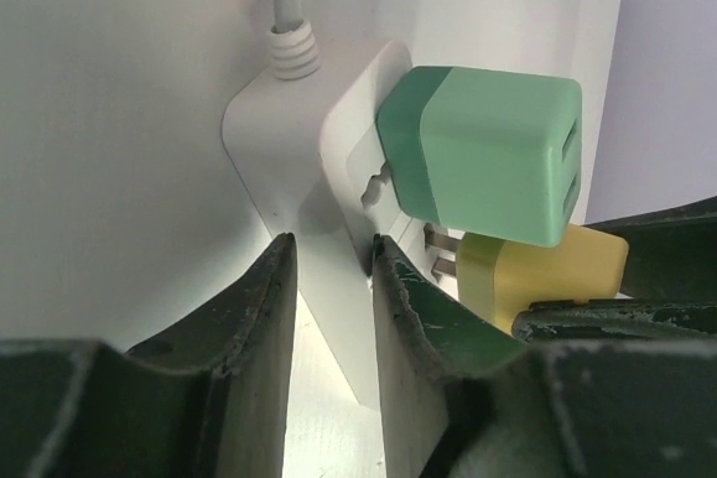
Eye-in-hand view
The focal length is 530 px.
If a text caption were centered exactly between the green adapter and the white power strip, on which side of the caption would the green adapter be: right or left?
right
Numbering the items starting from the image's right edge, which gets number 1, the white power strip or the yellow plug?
the yellow plug
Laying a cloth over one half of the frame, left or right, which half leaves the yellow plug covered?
right
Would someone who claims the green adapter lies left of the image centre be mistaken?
yes
